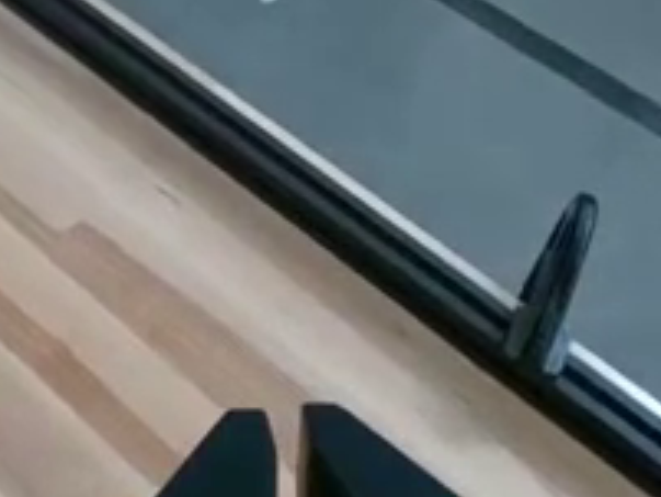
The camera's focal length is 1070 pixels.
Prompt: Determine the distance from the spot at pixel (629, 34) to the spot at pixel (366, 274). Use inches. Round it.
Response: 70 inches

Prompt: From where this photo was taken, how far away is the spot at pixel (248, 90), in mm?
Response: 1837 millimetres

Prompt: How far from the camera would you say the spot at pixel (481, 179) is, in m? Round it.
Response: 1.80 metres

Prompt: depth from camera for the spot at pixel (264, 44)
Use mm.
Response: 1926 millimetres

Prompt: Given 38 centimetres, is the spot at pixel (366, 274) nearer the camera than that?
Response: no

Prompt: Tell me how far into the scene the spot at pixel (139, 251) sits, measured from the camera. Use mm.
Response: 471 millimetres

